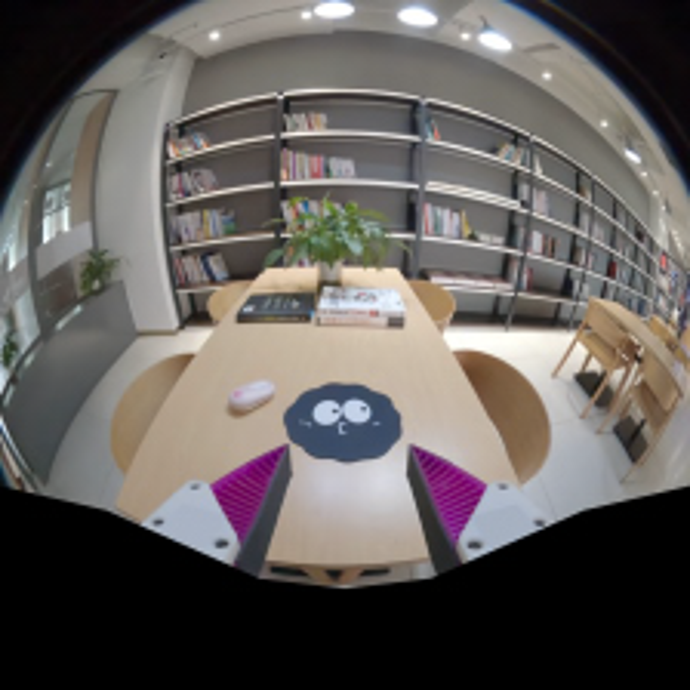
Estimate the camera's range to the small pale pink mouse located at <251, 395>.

Close to 0.502 m.

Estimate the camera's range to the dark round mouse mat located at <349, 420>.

Close to 0.492 m.

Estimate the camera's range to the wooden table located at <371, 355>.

Close to 0.685 m.

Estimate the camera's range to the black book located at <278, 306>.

Close to 0.863 m.

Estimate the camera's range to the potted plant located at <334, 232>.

Close to 0.879 m.

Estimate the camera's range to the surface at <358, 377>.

Close to 0.609 m.

